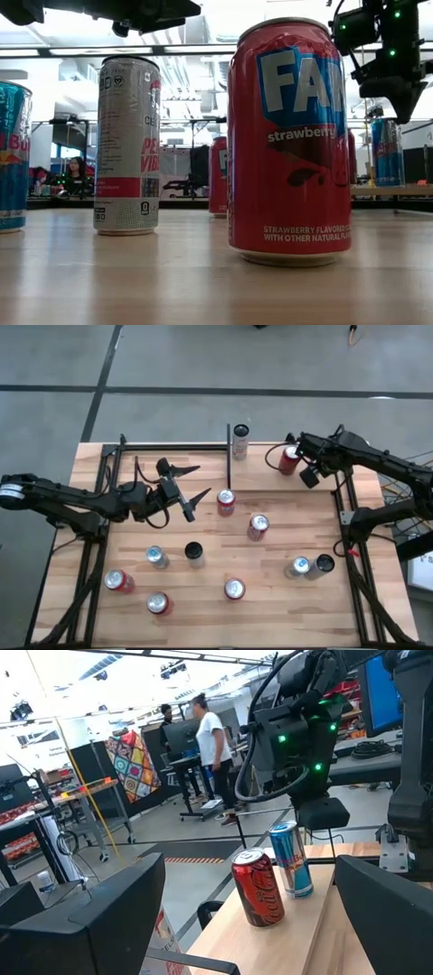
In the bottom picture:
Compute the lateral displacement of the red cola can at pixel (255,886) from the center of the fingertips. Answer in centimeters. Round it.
4 cm right.
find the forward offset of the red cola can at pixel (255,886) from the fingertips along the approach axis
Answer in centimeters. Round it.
About 30 cm, forward only.
